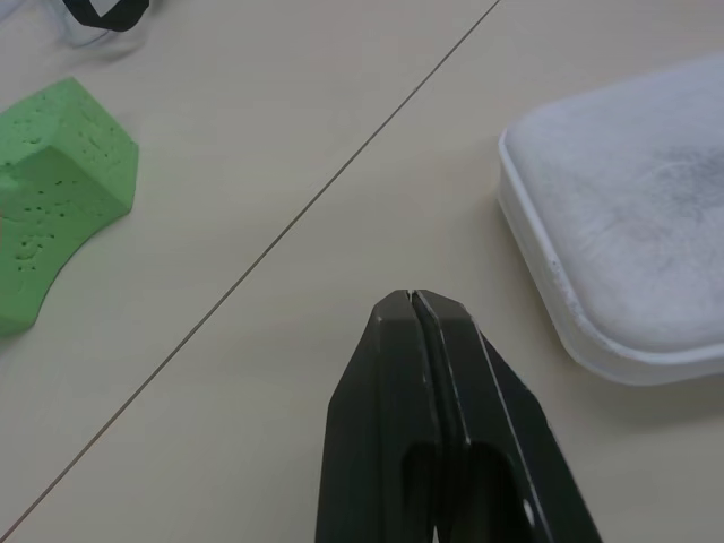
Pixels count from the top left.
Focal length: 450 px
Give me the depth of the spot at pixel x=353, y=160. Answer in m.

0.217

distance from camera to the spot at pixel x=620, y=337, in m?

0.107

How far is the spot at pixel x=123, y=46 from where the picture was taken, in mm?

359

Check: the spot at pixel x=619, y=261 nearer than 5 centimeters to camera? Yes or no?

No.

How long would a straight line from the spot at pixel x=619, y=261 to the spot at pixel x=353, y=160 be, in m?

0.136

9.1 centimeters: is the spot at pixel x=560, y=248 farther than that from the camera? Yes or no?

Yes.

